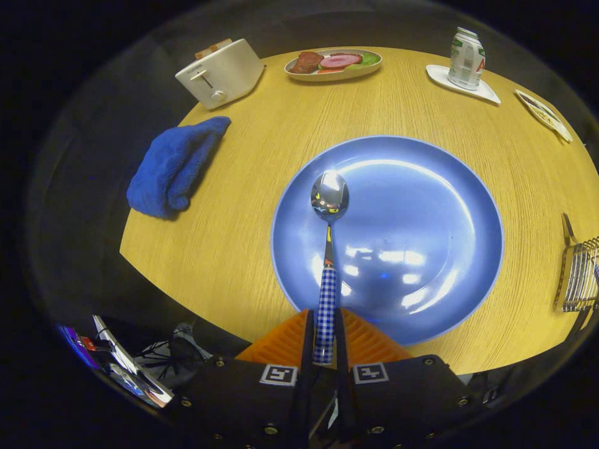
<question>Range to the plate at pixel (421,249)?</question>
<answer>5.9 inches</answer>
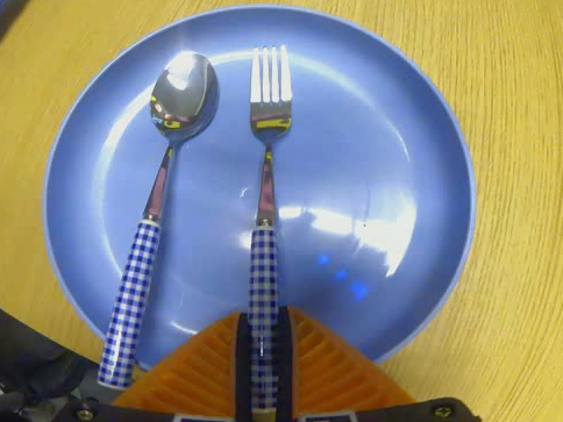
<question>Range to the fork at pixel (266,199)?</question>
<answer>6.8 inches</answer>
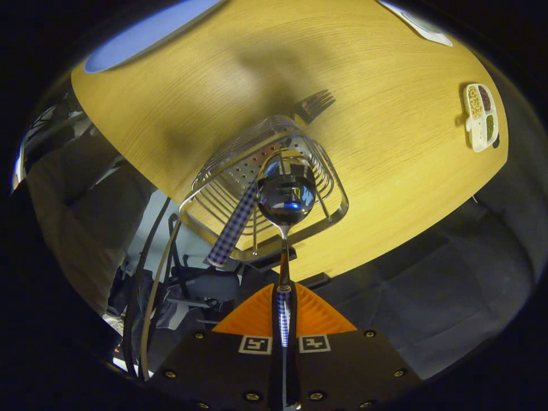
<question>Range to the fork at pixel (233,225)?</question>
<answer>5.4 inches</answer>
